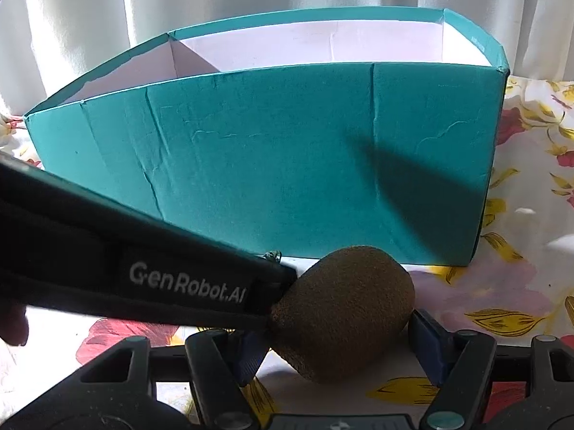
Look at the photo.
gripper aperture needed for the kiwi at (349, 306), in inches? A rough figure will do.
Best guess: 2 inches.
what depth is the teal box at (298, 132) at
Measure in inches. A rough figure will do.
Around 6 inches.
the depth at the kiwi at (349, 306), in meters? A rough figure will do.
0.12 meters or so.
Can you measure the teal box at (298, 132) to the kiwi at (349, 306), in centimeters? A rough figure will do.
I'd say 8 centimeters.
